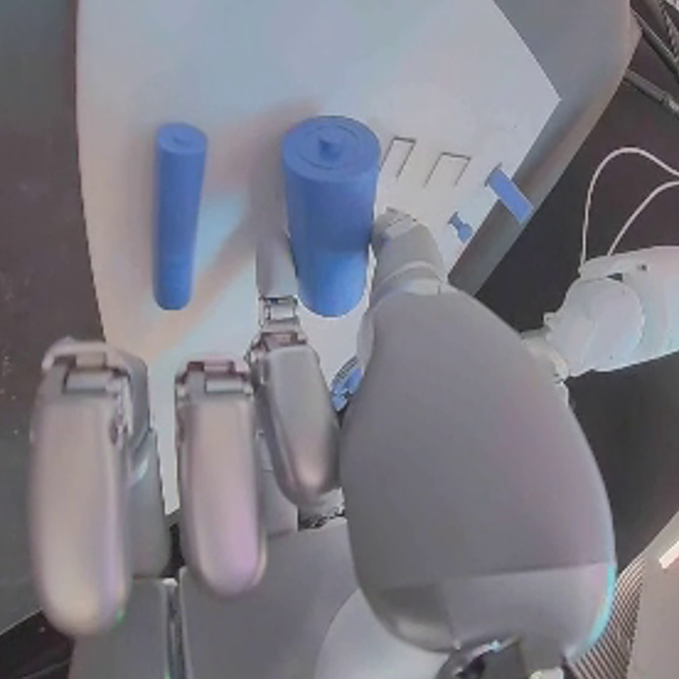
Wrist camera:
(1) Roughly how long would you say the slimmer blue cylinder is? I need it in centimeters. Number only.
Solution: 4.9
